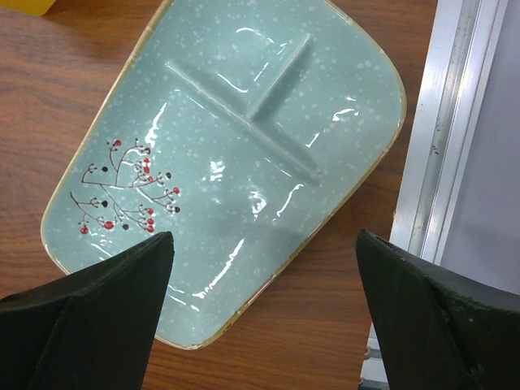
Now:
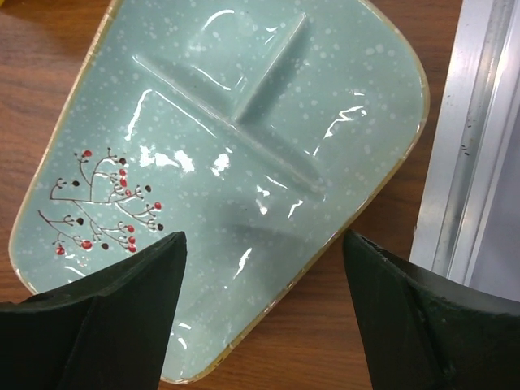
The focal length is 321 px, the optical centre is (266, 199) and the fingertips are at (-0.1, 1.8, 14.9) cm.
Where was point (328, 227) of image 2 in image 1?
[324, 207]
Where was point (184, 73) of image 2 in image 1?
[206, 77]
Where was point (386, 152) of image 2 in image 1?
[372, 146]
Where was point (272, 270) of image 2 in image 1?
[276, 245]
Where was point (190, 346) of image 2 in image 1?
[200, 316]
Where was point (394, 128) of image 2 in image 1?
[379, 127]
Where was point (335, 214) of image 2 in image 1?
[330, 197]
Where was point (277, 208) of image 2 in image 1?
[281, 193]
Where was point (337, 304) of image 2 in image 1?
[329, 279]
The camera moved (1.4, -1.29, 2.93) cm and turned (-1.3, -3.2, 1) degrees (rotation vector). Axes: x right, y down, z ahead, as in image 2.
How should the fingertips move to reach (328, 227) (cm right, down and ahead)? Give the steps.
Same point in image 1: (324, 207)
Lens distortion: small
With the camera's turn undone = (324, 207) rotated by (1.3, 3.2, -1) degrees = (343, 199)
Shift in y = 199 - 227 = -28 px
Pixels from centre = 199 - 199 = 0 px
Depth = (focal length × move down - pixels from centre × move ahead) / shift = (321 × (-1.29) - 0 × 2.93) / (-28) = (-414.09 - 0) / (-28) = -414.09 / (-28) = 14.8 cm
Right of the camera = (x - centre x) × depth / focal length = (328 - 266) × 14.8 / 321 = 2.9 cm
Down from the camera = (y - centre y) × depth / focal length = (227 - 199) × 14.8 / 321 = 1.3 cm
Offset = (right, down, depth) - fingertips = (2.9, 1.3, 14.8) - (-0.1, 1.8, 14.9) = (3.0, -0.5, -0.1) cm
Would closing now pinch that exact spot? maybe
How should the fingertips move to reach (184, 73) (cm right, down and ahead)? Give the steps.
Same point in image 1: (206, 77)
Lens distortion: small
With the camera's turn undone = (206, 77) rotated by (1.3, 3.2, -1) degrees = (222, 71)
Shift in x = 222 - 184 = 38 px
Pixels from centre = 222 - 266 = -44 px
Depth = (focal length × move right - pixels from centre × move ahead) / shift = (321 × 1.4 - (-44) × 2.93) / 38 = (449.4 - (-128.92)) / 38 = 578.32 / 38 = 15.2 cm
Right of the camera = (x - centre x) × depth / focal length = (184 - 266) × 15.2 / 321 = -3.9 cm
Down from the camera = (y - centre y) × depth / focal length = (73 - 199) × 15.2 / 321 = -6.0 cm
Offset = (right, down, depth) - fingertips = (-3.9, -6.0, 15.2) - (-0.1, 1.8, 14.9) = (-3.8, -7.8, 0.3) cm
Would closing now pinch that exact spot? no
